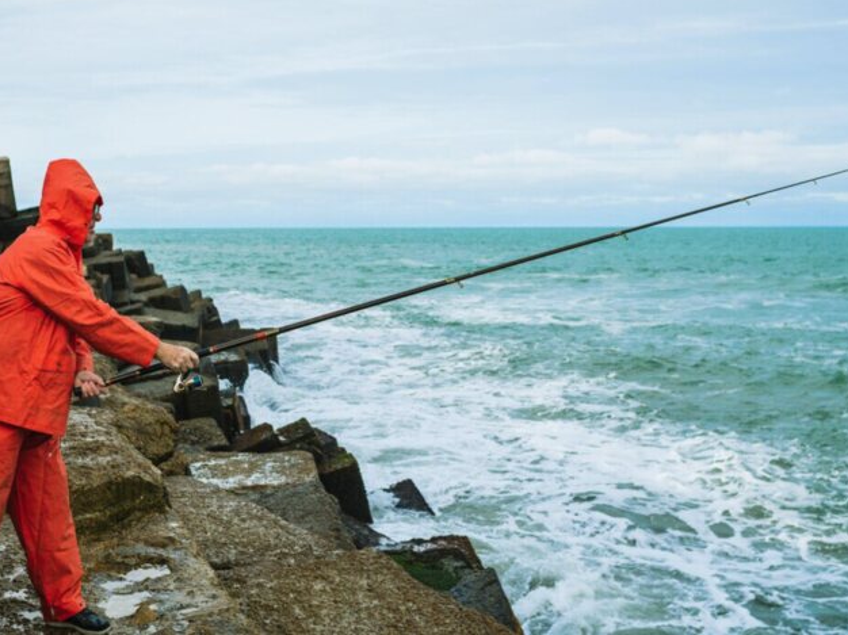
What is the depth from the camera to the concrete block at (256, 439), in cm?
746.9
